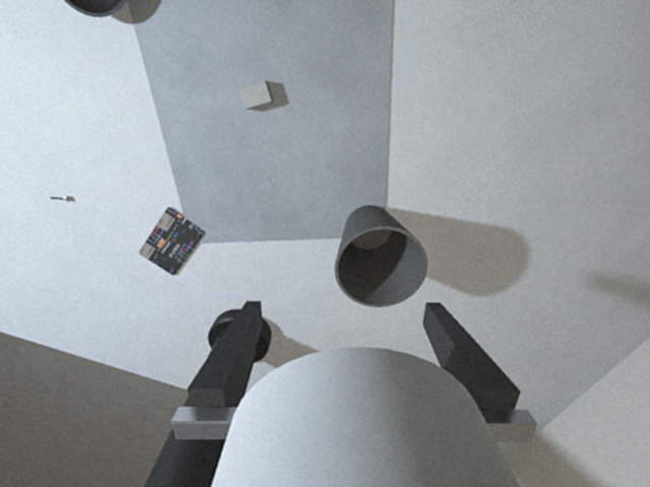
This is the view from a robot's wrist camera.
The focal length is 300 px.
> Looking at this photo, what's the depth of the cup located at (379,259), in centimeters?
35.6
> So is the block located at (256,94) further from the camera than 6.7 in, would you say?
yes
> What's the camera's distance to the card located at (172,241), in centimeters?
38.6
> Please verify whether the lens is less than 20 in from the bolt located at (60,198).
yes
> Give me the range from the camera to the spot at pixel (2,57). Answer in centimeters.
30.7
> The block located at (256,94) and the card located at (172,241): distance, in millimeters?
215
